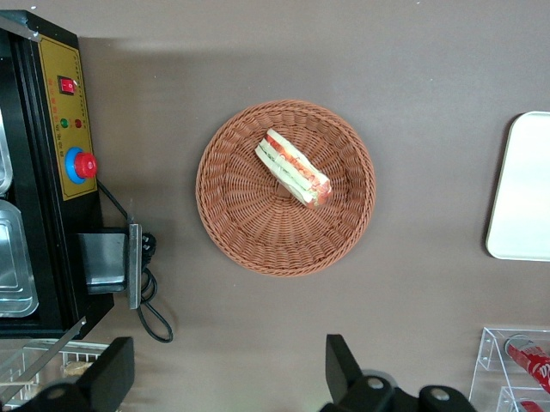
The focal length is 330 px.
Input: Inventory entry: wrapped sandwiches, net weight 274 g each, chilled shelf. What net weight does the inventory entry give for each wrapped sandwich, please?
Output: 274 g each
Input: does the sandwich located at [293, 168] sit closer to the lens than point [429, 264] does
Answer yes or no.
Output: yes
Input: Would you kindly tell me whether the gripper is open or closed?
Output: The gripper is open, with its two black fingers well apart.
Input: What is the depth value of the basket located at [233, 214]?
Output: 59.1 centimetres
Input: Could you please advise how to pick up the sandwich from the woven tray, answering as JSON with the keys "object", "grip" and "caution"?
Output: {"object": "sandwich", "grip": "close gently across its narrow width, near the middle", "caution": "use light force so the filling isn't squashed"}
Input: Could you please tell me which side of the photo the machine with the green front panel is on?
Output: The machine is on the left, but its front panel is yellow, not green.
